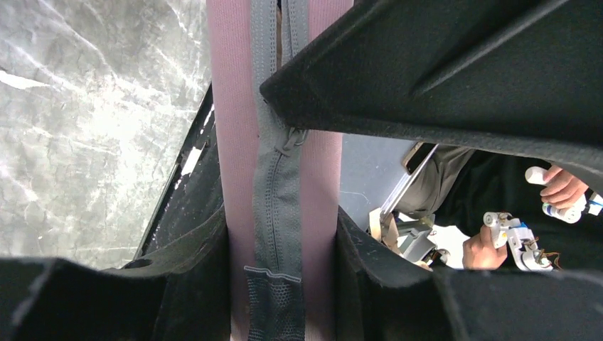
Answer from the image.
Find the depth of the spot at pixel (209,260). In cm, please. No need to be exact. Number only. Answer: 9
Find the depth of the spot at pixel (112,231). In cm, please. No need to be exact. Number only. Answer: 28
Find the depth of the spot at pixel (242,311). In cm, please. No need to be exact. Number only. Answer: 11
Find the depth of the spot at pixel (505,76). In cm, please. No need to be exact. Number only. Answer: 6
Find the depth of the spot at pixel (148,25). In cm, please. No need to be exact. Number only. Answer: 20
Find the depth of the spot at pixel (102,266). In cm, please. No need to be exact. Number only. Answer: 29
